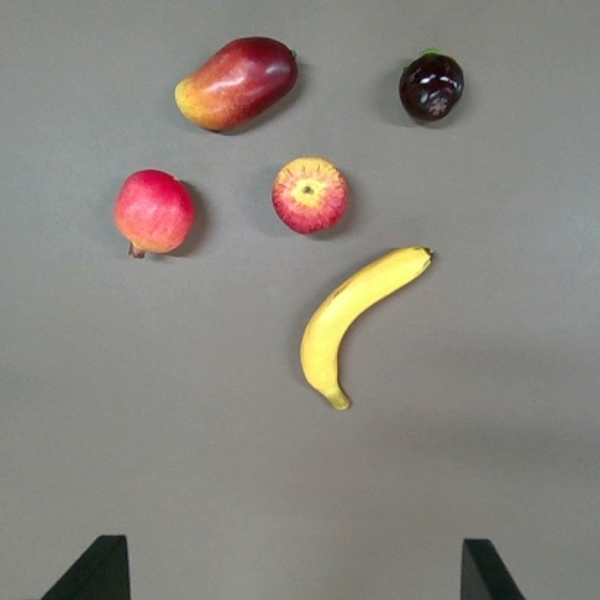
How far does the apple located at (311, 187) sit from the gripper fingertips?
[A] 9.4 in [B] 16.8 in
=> B
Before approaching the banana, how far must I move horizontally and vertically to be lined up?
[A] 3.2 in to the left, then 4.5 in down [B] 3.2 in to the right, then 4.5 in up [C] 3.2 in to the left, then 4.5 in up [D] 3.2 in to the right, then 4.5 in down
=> B
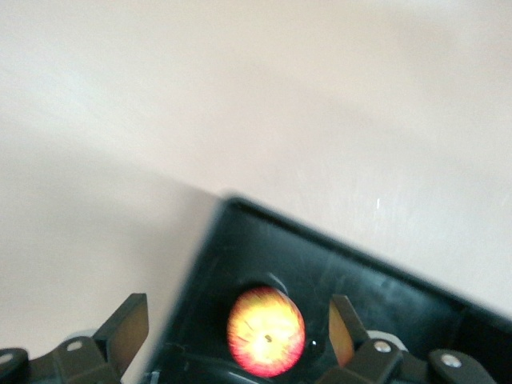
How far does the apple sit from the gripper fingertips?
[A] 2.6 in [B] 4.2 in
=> B
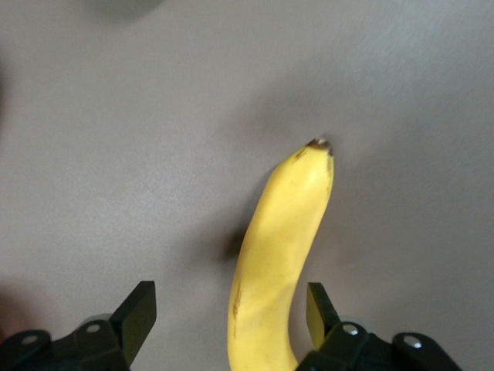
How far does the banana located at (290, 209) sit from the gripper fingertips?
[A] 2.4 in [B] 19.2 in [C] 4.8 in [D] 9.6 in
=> A
